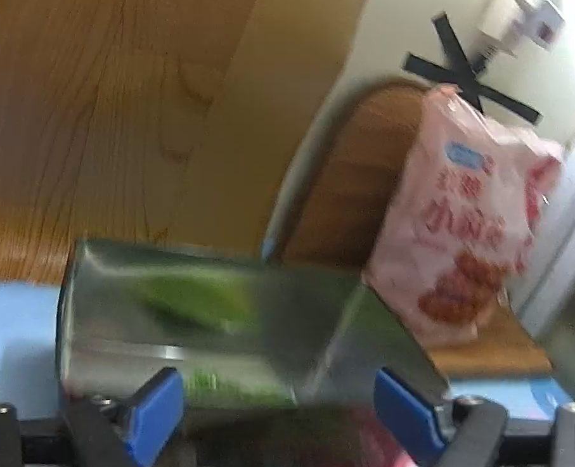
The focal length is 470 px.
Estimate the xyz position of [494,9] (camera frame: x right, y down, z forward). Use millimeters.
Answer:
(198, -220, 388)

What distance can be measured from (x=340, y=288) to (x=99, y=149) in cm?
20.7

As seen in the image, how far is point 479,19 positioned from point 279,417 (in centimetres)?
41.2

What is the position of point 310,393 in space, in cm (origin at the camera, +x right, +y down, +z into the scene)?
(1.0, 7.2, 20.3)

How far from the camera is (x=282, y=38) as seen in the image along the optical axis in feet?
1.091

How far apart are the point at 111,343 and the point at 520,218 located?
0.396m

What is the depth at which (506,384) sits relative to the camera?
429 millimetres

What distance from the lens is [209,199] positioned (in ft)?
1.323

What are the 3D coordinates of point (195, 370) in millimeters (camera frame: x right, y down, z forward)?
(-39, 58, 192)

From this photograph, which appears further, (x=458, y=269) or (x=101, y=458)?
(x=458, y=269)

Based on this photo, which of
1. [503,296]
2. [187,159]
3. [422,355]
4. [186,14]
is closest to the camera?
[422,355]

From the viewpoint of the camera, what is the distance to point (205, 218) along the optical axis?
0.414 metres

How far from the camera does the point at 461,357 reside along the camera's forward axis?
427 mm

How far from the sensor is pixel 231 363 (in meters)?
0.205

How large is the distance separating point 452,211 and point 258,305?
20.8 cm

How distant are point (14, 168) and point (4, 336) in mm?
130

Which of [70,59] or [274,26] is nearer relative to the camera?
[70,59]

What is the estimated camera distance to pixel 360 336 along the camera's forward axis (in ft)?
0.874

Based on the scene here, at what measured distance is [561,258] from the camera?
0.606 meters

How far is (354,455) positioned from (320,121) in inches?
10.93

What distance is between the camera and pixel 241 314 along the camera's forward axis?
0.801 ft

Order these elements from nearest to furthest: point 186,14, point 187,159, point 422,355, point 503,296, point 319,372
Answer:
point 319,372 < point 422,355 < point 186,14 < point 187,159 < point 503,296

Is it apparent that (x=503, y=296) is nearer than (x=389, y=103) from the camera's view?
No
